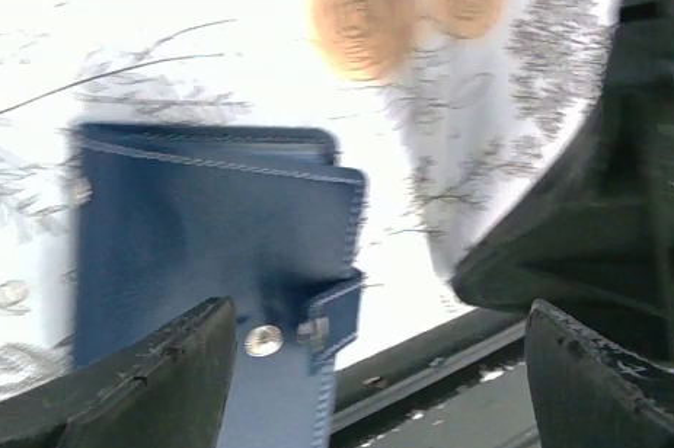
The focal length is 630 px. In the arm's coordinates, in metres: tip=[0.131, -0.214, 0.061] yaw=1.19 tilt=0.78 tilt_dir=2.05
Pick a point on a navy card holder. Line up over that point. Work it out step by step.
Navy card holder: pixel (223, 204)
Going straight down, the gripper lands at: (300, 260)
Error right in the picture ≈ -0.020 m
Error up in the picture ≈ 0.019 m
Picture right, in the arm's axes = (cos(yaw), sin(yaw)) = (cos(1.19), sin(1.19)) = (0.372, 0.928)
Picture up, in the arm's axes = (-sin(yaw), cos(yaw)) = (-0.928, 0.372)
Move = error right * picture right + error up * picture up = -0.020 * (0.372, 0.928) + 0.019 * (-0.928, 0.372) = (-0.025, -0.011) m
Goal = tip + move = (0.131, -0.214) + (-0.025, -0.011) = (0.106, -0.225) m
Distance to move = sqrt((-0.025)^2 + (-0.011)^2) = 0.027 m
Lined up before moving (within 0.02 m)? 0.027 >= 0.02, so no
